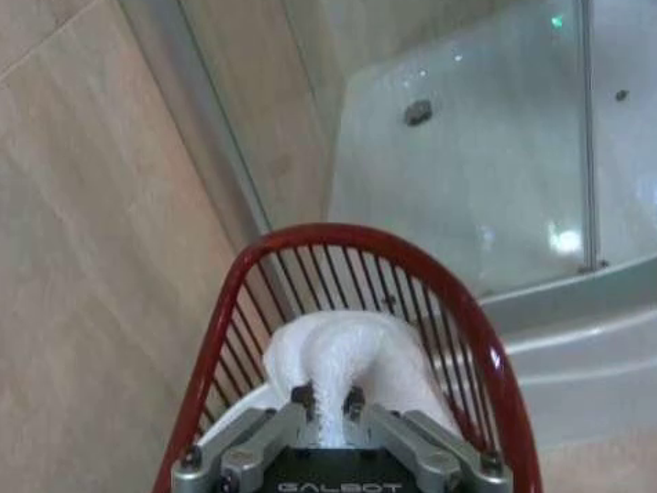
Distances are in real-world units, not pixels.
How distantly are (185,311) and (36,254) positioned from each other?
15.9cm

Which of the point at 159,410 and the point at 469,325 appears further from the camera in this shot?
the point at 159,410

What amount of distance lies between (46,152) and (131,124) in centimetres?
9.7

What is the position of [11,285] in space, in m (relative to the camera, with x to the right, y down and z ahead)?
(-0.199, 0.018, 0.269)

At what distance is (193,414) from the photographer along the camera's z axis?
1.186 ft

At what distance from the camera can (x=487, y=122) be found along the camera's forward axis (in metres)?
0.46

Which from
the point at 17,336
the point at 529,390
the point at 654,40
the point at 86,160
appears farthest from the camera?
the point at 529,390

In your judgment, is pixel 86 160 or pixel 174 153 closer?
pixel 86 160

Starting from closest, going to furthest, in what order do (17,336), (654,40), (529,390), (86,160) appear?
(17,336) < (86,160) < (654,40) < (529,390)

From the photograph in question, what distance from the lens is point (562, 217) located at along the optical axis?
0.50m

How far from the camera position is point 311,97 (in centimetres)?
47.6

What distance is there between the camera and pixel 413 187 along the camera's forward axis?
51.1cm

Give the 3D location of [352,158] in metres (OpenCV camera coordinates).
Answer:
(0.026, -0.073, 0.501)

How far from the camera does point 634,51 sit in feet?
1.41

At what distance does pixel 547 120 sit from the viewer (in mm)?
453

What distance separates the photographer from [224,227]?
512mm

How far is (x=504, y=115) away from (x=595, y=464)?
0.37 m

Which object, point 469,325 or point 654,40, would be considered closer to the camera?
point 469,325

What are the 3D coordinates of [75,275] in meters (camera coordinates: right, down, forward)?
(-0.184, 0.016, 0.315)

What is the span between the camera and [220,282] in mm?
491

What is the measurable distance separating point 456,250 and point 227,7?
1.053 ft

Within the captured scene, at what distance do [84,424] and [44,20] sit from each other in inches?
8.78

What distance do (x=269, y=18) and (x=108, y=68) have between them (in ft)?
0.51
